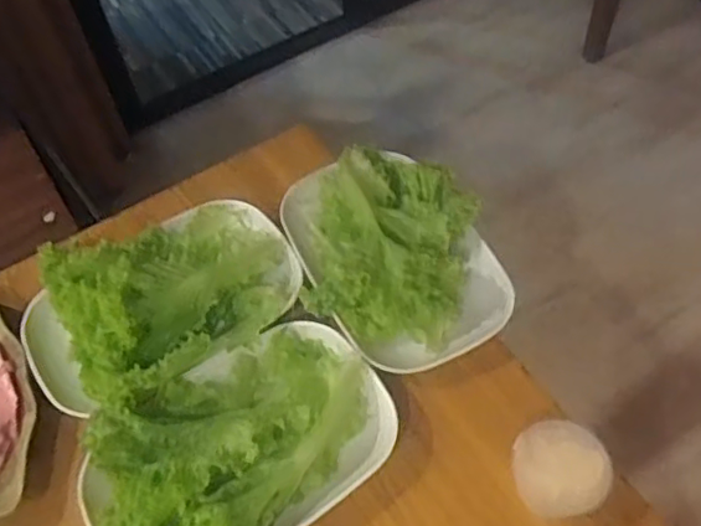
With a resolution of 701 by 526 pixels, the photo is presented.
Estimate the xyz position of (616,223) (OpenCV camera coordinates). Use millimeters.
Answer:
(565, -83, 1544)

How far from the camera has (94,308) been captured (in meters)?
0.560

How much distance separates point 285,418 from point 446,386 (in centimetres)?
13.5

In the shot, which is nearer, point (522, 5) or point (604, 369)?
point (604, 369)

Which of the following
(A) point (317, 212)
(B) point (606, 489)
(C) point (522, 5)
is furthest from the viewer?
(C) point (522, 5)

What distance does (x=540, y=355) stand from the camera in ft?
4.437

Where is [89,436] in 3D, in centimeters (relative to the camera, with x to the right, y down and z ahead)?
(-18.1, 12.0, 51.1)

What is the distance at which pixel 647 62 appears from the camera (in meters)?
1.832

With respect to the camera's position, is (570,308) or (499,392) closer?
(499,392)

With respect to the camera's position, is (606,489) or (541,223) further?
(541,223)

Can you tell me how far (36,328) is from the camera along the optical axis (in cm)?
59.1

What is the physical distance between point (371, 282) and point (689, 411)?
100.0cm

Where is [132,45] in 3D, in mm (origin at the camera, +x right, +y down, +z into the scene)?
(-526, -525, 1771)

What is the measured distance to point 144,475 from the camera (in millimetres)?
488

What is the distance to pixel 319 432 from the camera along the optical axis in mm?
530

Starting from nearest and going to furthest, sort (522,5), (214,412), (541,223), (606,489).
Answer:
(606,489) → (214,412) → (541,223) → (522,5)

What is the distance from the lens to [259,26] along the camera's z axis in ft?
6.080

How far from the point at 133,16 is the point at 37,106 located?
59.9cm

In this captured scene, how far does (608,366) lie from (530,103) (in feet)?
2.412

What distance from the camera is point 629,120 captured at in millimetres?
1764

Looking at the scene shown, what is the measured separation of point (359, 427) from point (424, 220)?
0.599ft

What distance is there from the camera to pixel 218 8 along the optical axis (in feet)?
6.111

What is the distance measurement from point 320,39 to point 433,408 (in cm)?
135.1
